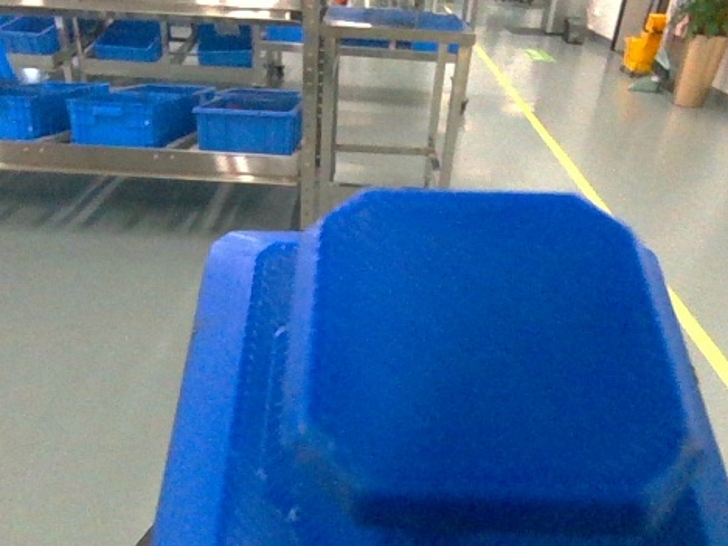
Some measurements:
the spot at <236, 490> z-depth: 6.5 cm
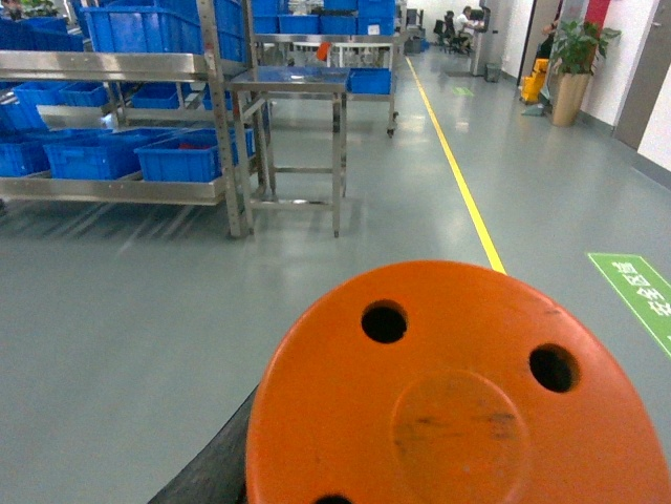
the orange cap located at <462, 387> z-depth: 7.4 cm
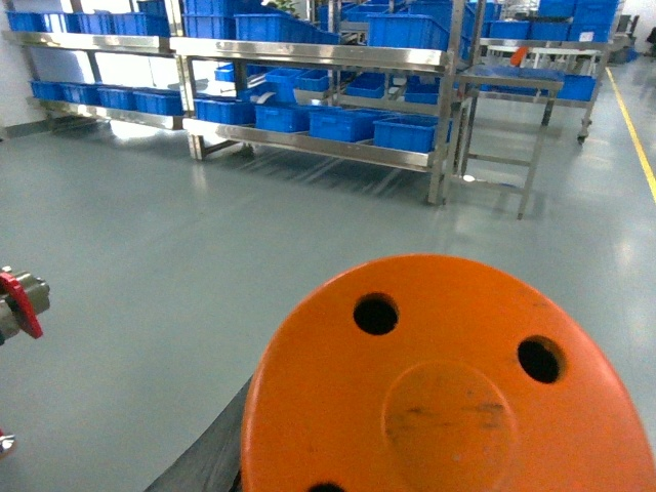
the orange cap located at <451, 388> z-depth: 7.8 cm
